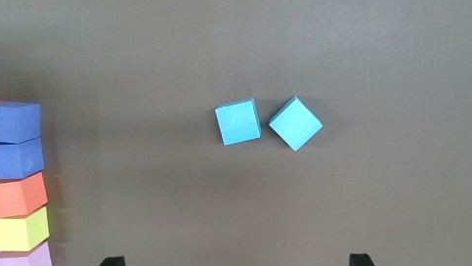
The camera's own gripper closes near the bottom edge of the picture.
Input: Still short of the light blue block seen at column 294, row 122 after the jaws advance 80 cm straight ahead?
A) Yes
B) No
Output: B) No
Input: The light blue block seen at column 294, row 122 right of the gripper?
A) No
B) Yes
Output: B) Yes
